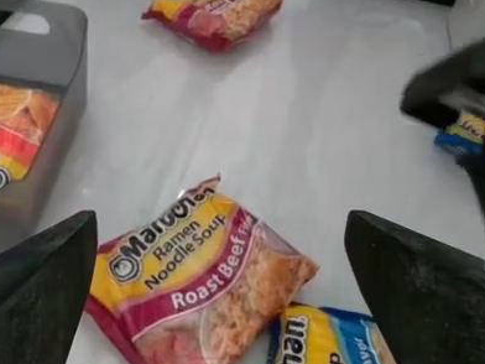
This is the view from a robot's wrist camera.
Determine the axial distance between the fingertips and the roast-beef packet seen at 198,271. Roughly is fine.
Answer: 0.11 m
Is the gripper's aim off the roast-beef packet seen at 198,271 by no more than 0.04 m? (Y/N)
Answer: N
